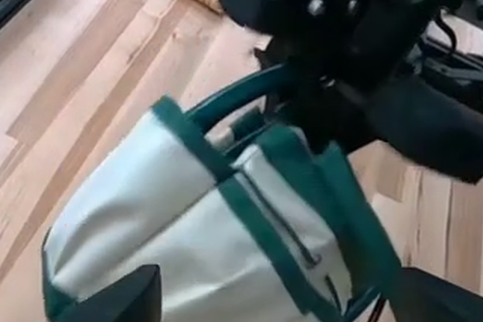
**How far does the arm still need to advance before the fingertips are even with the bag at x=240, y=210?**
0.110 m.

